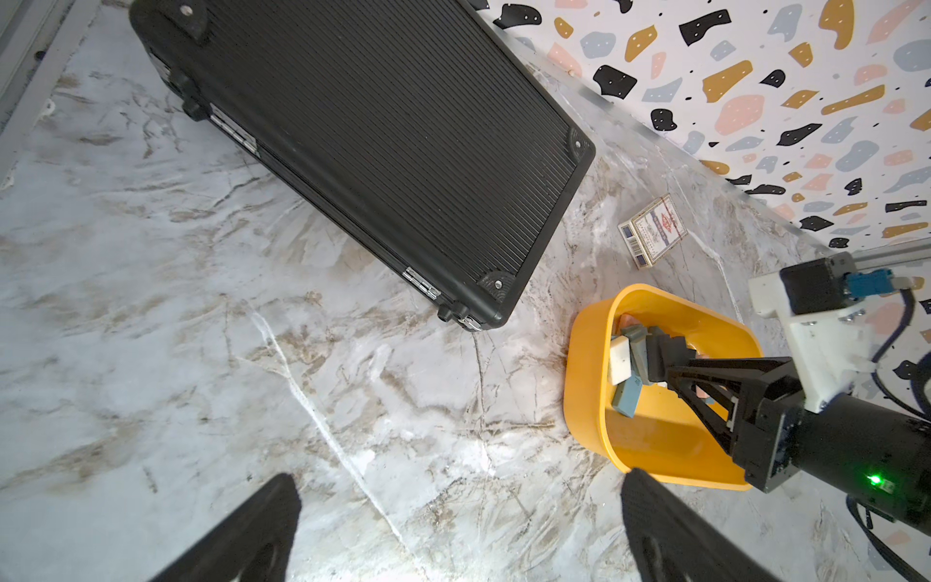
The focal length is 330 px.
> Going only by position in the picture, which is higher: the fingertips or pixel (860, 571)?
the fingertips
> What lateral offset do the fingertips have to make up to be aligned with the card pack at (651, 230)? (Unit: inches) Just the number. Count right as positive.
9
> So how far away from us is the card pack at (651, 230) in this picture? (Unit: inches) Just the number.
16
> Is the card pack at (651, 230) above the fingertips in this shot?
yes
